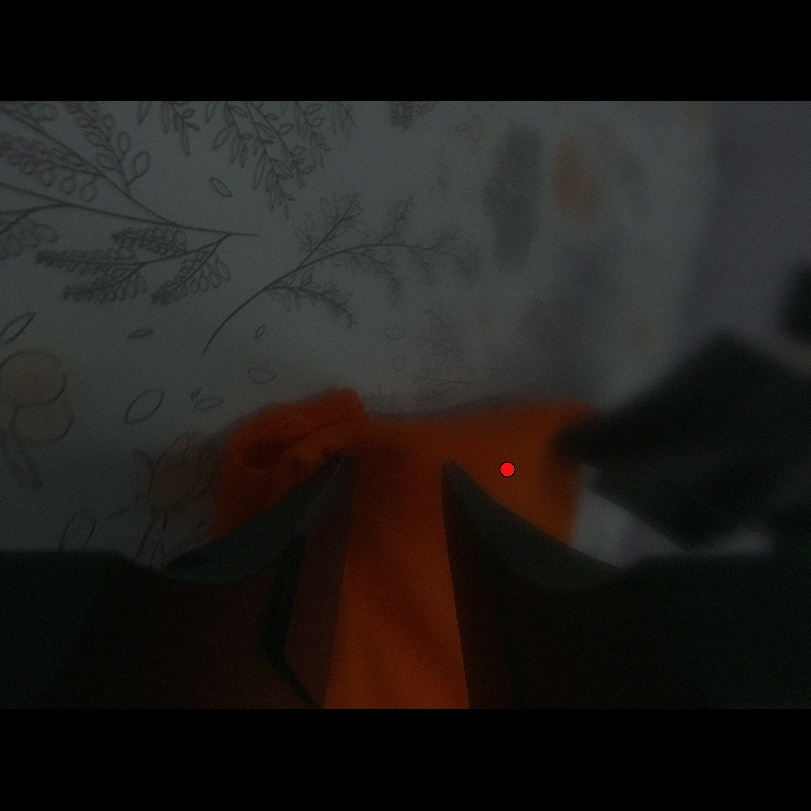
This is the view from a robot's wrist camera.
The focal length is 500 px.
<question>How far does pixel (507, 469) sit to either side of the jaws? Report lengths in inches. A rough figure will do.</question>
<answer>Just about 2 inches to the right.</answer>
